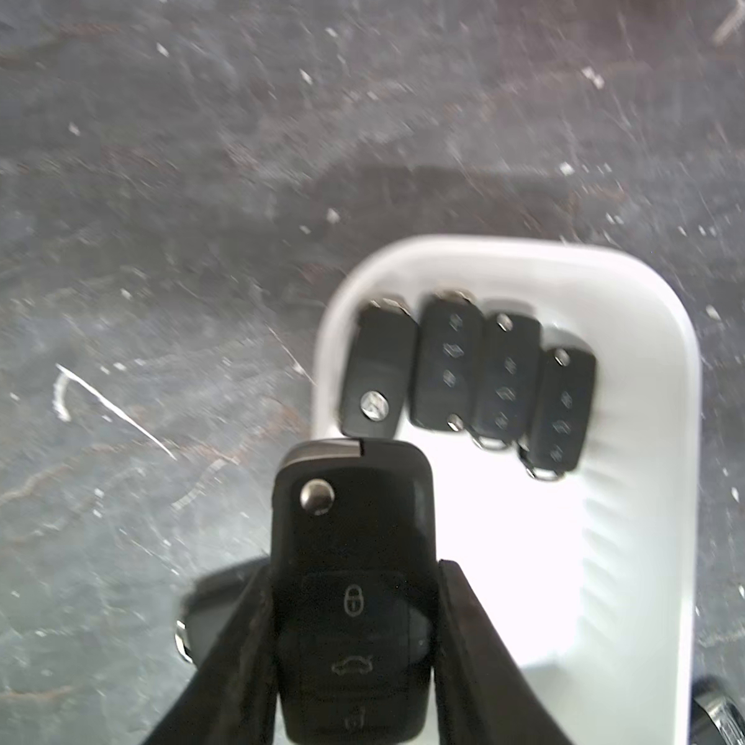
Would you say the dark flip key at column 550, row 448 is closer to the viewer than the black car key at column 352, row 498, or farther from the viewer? Farther
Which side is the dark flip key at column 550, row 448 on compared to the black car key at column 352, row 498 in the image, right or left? Right
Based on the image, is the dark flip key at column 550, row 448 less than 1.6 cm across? No
